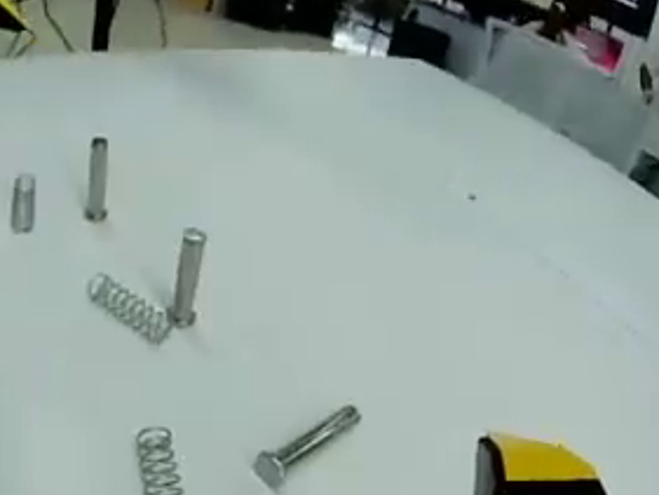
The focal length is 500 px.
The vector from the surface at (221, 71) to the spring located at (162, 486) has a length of 60 centimetres.
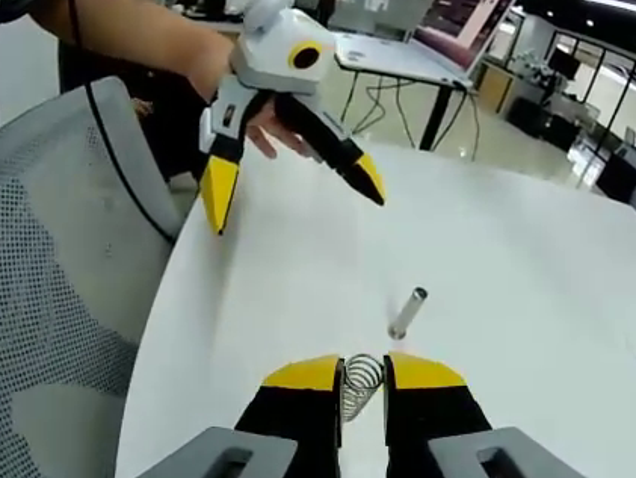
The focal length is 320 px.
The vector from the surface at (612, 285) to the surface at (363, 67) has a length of 58 centimetres.
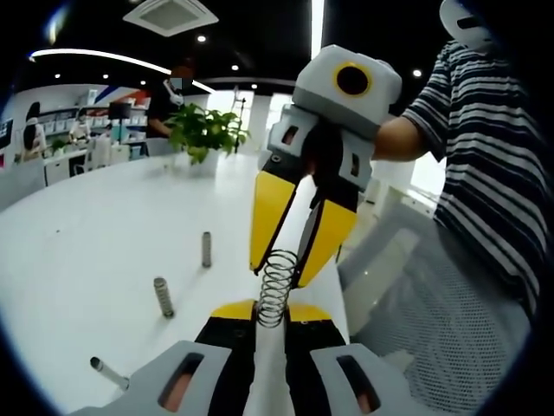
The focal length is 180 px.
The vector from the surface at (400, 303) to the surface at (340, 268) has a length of 14 centimetres.
